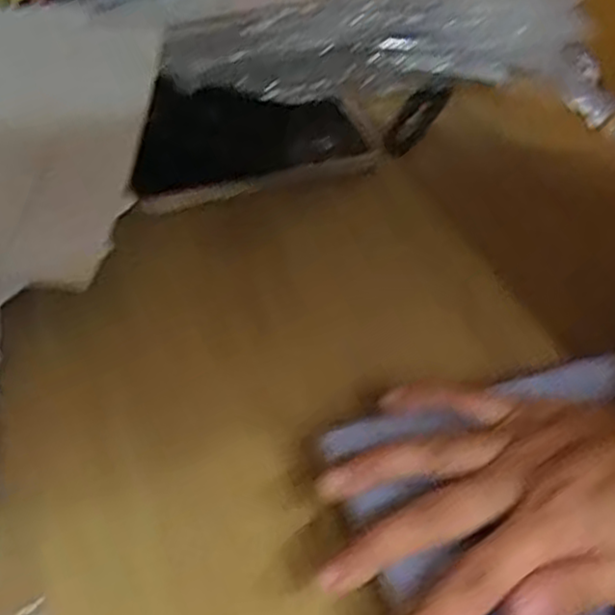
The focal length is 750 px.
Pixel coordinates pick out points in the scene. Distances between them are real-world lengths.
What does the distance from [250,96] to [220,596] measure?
31.5 cm

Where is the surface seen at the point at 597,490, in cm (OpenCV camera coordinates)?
(9.4, 5.9, 24.5)

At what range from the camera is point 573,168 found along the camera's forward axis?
1.636 feet

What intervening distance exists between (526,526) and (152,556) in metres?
0.137

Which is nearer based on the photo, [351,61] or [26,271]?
[26,271]

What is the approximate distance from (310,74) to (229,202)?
125 mm

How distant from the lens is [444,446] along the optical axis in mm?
270

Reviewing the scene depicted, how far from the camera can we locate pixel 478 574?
9.29 inches

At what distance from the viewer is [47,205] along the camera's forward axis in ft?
1.233

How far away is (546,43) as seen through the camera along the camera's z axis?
52.9 cm

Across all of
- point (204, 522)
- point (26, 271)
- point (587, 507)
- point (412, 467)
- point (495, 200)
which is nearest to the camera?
point (587, 507)

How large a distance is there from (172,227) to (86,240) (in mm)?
54

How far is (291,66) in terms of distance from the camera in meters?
0.485

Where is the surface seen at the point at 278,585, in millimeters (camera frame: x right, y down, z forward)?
(-11, 102, 282)

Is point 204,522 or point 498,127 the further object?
point 498,127

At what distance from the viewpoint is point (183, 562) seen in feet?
0.939

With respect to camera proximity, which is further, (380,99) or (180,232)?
(380,99)

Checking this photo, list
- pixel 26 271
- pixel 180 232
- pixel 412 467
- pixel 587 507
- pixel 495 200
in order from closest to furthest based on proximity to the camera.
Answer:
pixel 587 507, pixel 412 467, pixel 26 271, pixel 180 232, pixel 495 200

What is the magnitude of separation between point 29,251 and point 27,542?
0.137 meters

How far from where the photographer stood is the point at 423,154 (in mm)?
479

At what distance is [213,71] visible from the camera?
46.7 cm

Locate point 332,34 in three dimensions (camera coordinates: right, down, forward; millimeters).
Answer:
(16, -182, 484)

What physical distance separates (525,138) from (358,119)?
11.6cm
